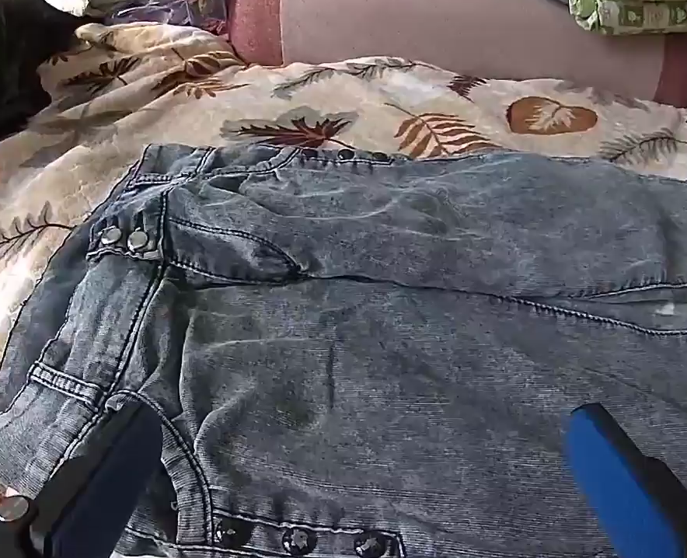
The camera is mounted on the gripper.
- What's the depth to pixel (438, 22) (meters)? Format: JSON
- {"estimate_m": 0.624}
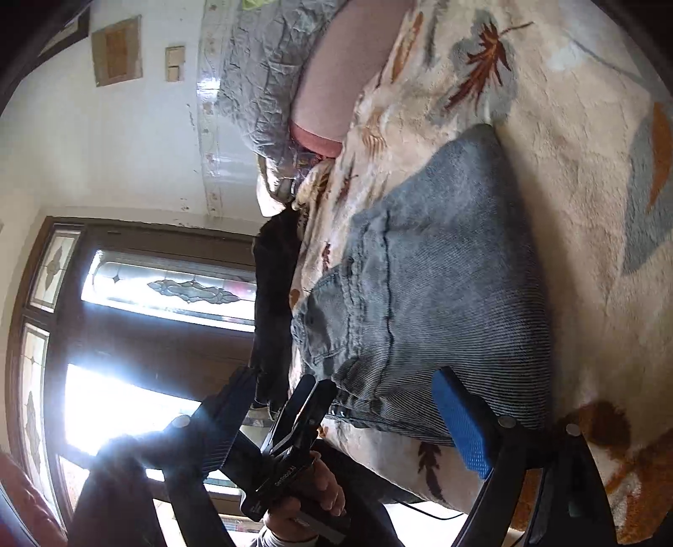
- What's the depth to pixel (460, 239) (meters)? Format: JSON
- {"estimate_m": 0.131}
